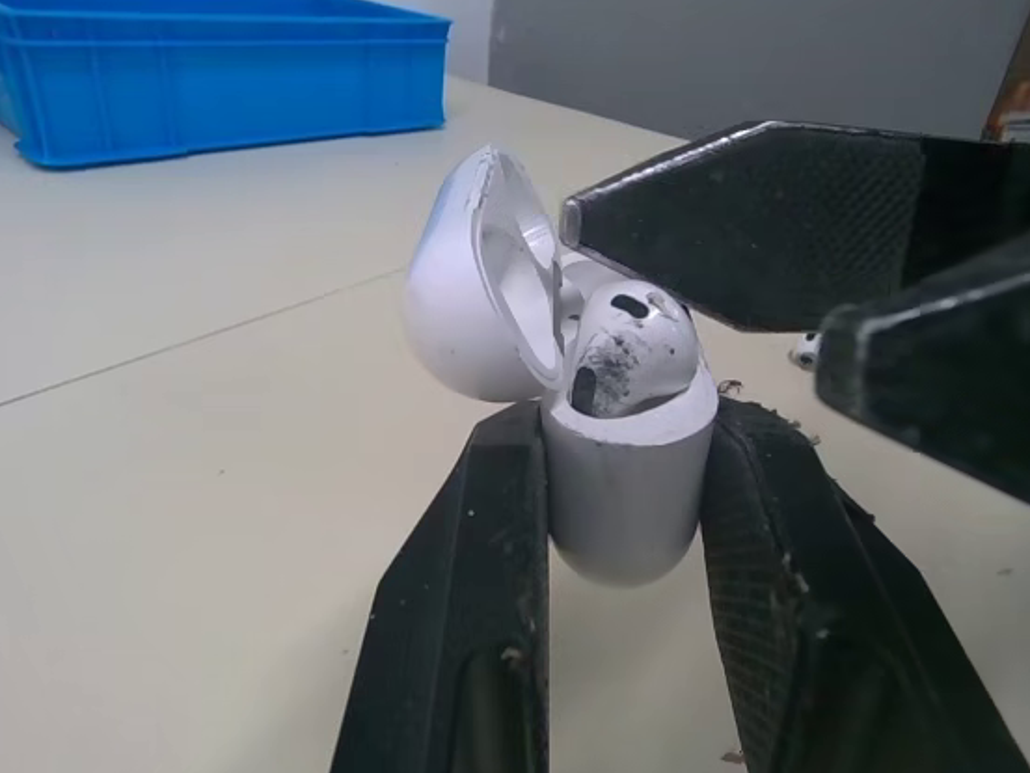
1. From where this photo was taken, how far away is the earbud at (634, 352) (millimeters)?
77 mm, roughly.
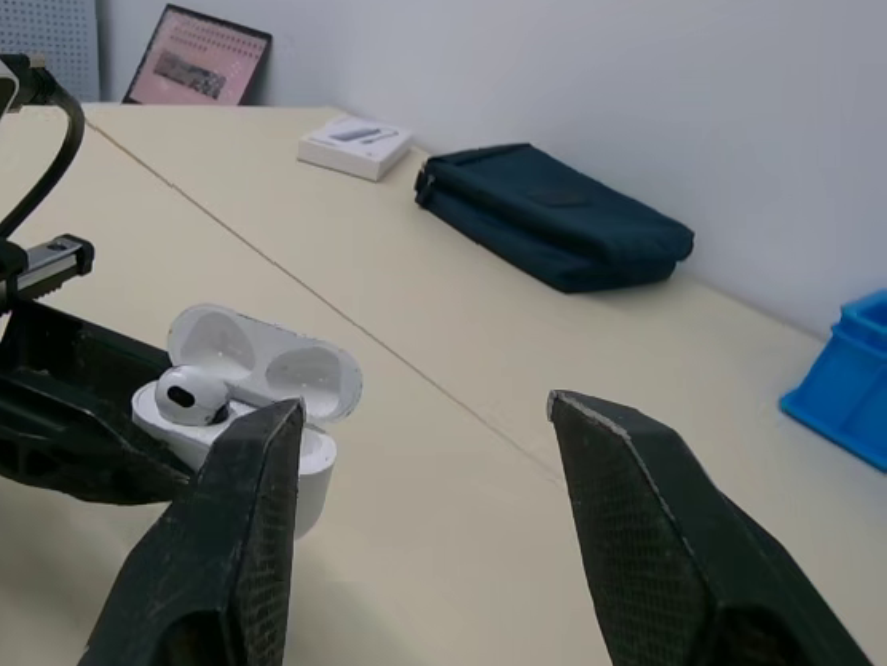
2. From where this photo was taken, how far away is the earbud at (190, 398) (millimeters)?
145 mm, roughly.
